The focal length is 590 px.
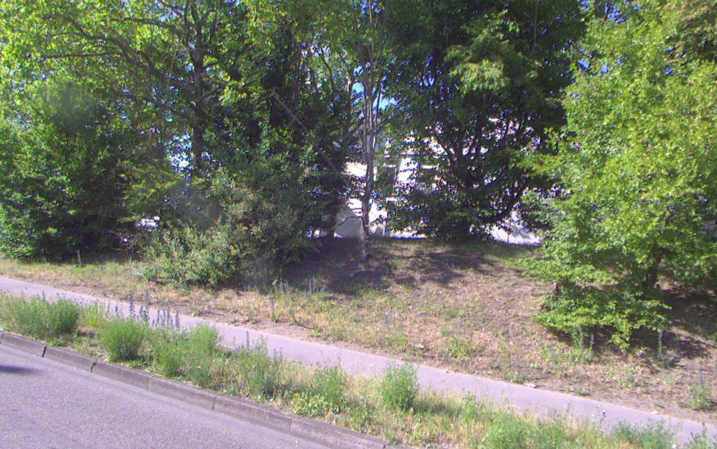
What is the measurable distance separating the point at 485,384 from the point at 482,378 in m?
0.48

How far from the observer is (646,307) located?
31.6 ft

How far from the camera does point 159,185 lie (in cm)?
1392

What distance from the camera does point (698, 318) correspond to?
1045 cm

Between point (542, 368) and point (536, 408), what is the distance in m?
2.16

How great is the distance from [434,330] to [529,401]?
3.50 metres

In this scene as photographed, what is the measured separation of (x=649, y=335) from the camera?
33.3 feet

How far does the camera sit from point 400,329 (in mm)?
10977

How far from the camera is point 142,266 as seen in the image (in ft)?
49.1

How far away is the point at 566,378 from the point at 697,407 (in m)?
1.66

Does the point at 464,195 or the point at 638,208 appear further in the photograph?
the point at 464,195

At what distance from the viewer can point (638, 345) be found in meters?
9.85

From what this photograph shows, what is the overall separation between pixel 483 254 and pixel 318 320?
195 inches

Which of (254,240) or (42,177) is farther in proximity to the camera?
(42,177)

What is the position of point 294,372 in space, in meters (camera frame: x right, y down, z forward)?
(-0.80, 1.77, 7.17)

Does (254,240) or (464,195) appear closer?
(254,240)

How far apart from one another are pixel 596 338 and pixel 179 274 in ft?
30.1

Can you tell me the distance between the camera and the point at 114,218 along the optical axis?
56.4 feet

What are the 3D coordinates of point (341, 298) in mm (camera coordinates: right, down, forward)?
(-383, 1533, 12661)

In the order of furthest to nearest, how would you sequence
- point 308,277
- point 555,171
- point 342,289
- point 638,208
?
point 308,277
point 342,289
point 555,171
point 638,208

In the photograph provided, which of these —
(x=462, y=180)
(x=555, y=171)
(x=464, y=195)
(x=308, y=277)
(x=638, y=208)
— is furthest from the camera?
(x=462, y=180)

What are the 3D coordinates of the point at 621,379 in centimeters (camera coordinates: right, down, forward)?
(385, 220, 871)

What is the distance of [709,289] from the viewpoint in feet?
37.7
